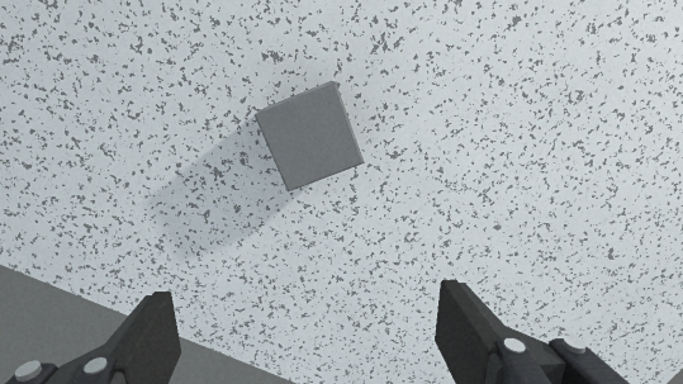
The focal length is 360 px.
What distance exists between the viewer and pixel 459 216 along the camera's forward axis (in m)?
0.275

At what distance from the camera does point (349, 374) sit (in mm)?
315

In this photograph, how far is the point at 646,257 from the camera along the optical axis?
29.9 centimetres

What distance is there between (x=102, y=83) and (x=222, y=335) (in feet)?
0.689

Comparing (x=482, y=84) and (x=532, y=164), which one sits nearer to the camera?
(x=482, y=84)

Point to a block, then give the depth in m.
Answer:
[309, 136], 0.199 m

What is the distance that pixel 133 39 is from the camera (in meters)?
0.219

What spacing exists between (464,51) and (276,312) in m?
0.237

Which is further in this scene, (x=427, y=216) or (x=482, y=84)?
(x=427, y=216)

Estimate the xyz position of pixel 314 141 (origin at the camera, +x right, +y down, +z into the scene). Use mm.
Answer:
(-15, -28, 200)

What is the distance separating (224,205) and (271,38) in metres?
0.120

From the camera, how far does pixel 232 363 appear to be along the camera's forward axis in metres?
1.280

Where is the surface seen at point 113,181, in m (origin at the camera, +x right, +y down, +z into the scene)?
(-0.163, -0.007, 0.245)

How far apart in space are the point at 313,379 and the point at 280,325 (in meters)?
0.064

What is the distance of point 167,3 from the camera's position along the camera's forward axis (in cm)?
21.4

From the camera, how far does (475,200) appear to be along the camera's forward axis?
0.272 metres

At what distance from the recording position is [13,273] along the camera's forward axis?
1.104 metres
